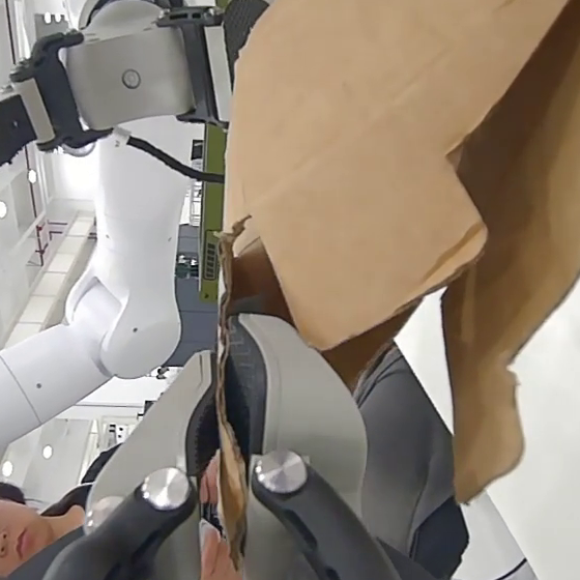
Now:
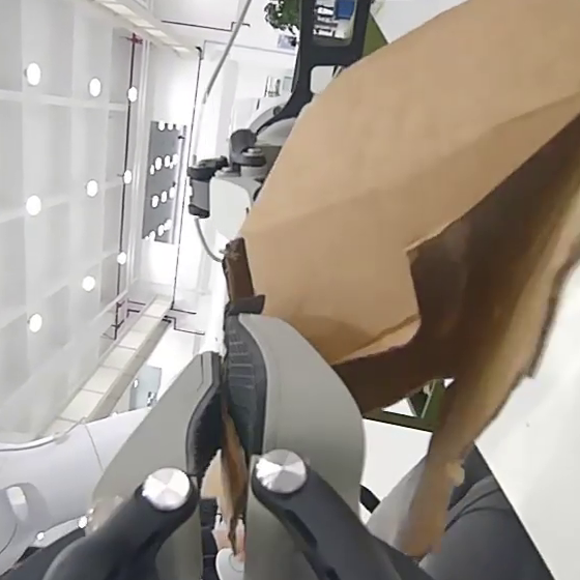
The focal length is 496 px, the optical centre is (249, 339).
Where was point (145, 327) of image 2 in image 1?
[72, 248]
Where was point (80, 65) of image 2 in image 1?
out of view
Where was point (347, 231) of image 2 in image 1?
moved
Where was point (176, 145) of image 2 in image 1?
hidden
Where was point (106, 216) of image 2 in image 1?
hidden
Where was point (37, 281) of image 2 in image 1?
out of view
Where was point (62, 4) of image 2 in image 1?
out of view
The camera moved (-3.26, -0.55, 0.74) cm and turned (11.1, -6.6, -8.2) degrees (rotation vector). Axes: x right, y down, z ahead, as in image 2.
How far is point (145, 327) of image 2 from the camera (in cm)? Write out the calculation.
In image 1: (72, 248)
Lens distortion: small
Without the rotation = (72, 248) rotated by (-11.1, 6.6, 8.2) degrees = (144, 327)
Parallax in x = 144 - 145 = -1 px, too small to triangulate
Depth ≈ 622.9 cm
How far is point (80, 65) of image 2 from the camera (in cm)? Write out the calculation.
In image 1: out of view, so can't triangulate
Depth ≈ 512.8 cm
